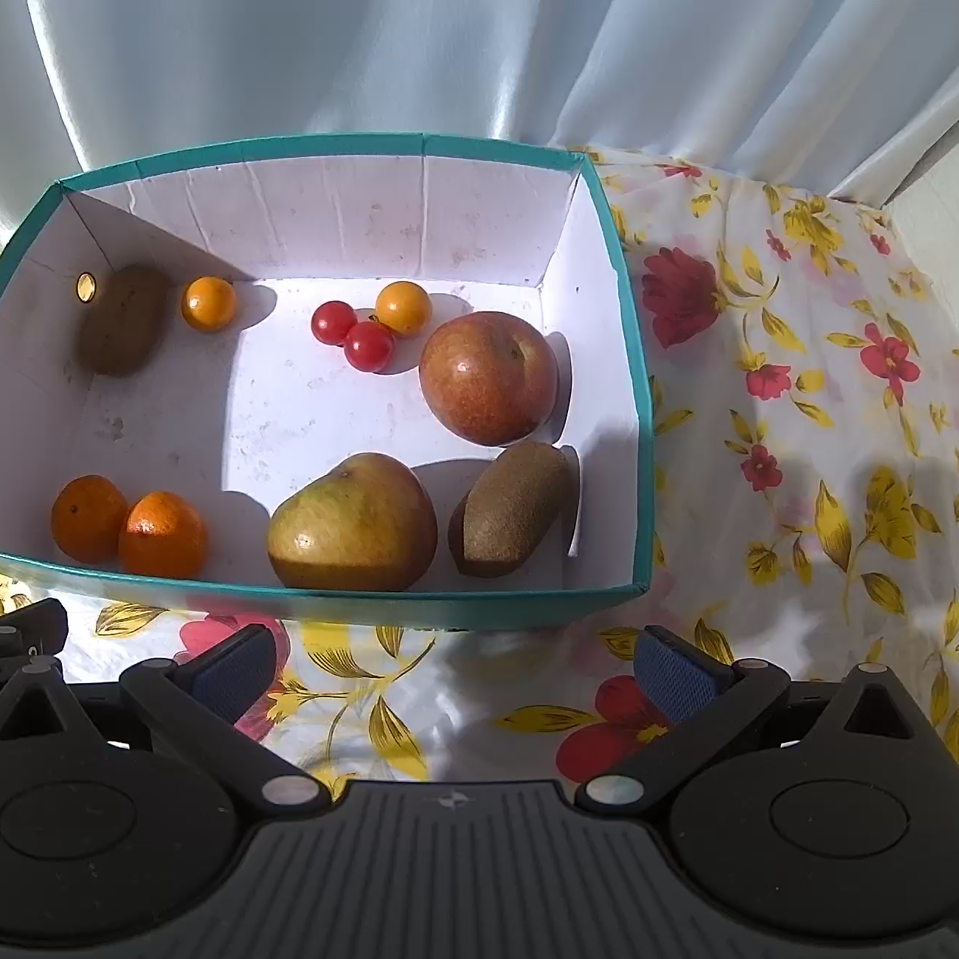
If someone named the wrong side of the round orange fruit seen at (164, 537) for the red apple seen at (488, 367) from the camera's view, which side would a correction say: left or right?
Right.

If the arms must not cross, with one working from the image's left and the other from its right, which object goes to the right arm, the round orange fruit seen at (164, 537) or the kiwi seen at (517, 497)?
The kiwi.

